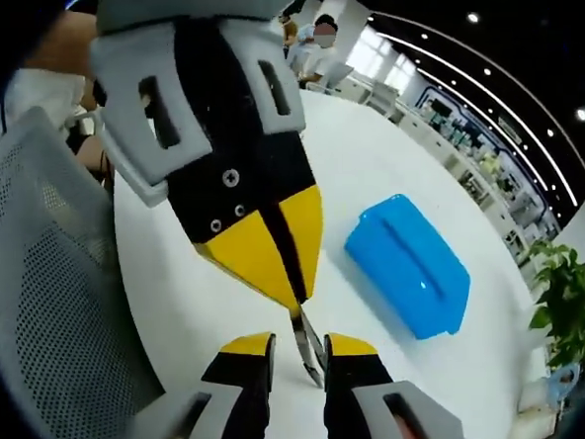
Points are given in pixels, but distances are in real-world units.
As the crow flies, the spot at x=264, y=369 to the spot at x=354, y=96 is three hundred nineteen centimetres.
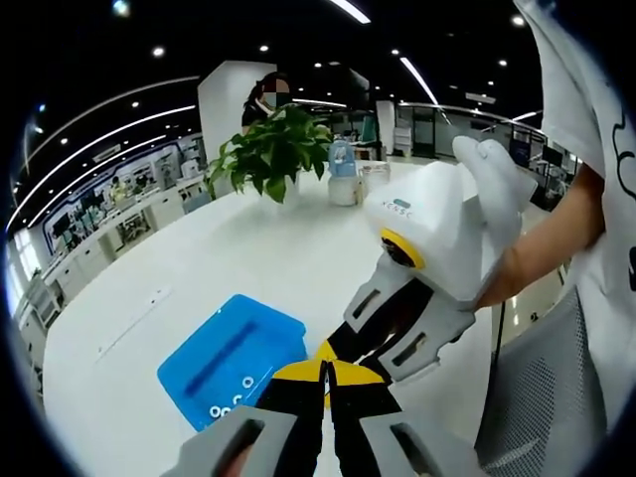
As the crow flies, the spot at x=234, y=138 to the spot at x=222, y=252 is thirty-three centimetres.
